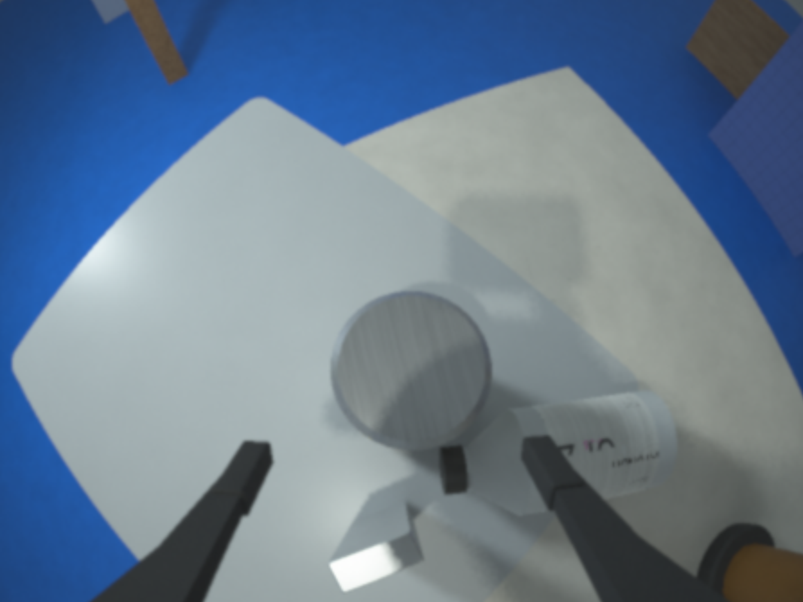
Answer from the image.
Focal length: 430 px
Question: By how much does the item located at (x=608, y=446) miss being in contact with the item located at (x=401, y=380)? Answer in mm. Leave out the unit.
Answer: 4

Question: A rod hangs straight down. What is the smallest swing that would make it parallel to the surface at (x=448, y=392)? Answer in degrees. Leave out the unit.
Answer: 90

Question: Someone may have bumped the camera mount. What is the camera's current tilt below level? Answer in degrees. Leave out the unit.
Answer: 70

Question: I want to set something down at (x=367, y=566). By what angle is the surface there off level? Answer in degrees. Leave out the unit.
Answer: 0

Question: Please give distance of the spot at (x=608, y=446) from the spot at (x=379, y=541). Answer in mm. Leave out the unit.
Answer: 140

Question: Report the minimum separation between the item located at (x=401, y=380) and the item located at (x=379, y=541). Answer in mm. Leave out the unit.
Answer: 35

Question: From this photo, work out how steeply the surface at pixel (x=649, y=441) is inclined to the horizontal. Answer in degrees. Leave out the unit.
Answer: 1

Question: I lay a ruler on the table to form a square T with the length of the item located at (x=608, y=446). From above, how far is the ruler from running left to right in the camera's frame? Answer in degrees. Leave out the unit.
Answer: 83

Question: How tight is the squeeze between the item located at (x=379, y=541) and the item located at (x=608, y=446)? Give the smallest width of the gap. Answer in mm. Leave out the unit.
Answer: 24

